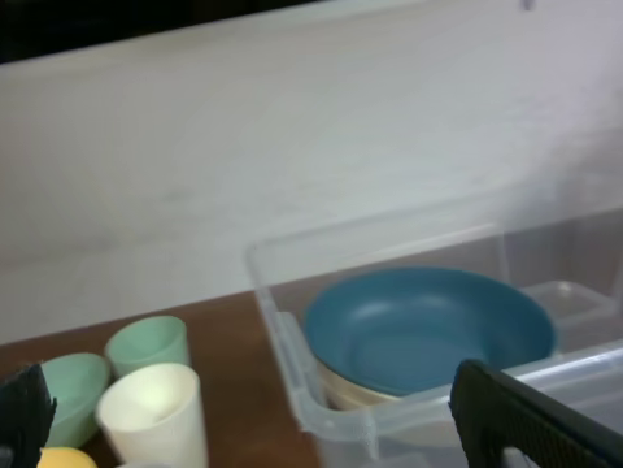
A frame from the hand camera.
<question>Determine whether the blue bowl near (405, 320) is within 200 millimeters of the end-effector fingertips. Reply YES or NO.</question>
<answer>NO</answer>
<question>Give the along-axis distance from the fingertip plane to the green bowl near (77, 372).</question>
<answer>about 28.9 centimeters</answer>
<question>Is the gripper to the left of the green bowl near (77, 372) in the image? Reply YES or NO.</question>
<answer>NO</answer>
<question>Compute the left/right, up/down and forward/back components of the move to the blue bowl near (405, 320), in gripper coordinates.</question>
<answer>15.7 centimeters to the right, 20.2 centimeters down, 28.7 centimeters forward</answer>
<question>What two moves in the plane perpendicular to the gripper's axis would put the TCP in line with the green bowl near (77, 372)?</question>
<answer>20.3 centimeters to the left, 27.8 centimeters down</answer>
